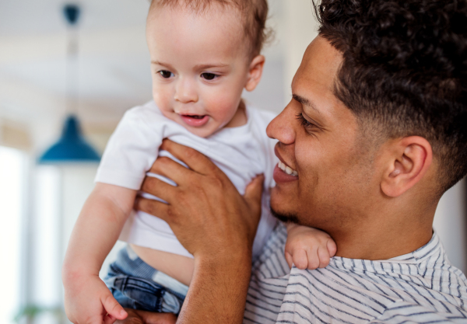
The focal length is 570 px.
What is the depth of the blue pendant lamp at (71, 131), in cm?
133.4
